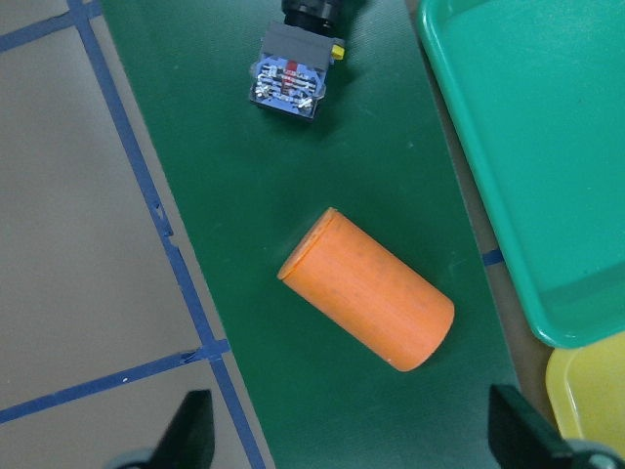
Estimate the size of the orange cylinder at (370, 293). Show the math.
Physical span ≈ 8.4 cm
Endpoints: (301, 240), (438, 346)
Span in pixels = sqrt((438 - 301)^2 + (346 - 240)^2) = 173 px
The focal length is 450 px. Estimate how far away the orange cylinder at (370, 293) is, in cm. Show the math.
Distance = focal length * physical span / span in pixels = 450 * 8.4 / 173 = 21.8 cm
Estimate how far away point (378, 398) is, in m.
0.258
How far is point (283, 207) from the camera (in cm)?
24.5
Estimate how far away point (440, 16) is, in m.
0.284
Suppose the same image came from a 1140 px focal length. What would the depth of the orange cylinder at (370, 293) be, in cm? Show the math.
Distance = focal length * physical span / span in pixels = 1140 * 8.4 / 173 = 55.4 cm
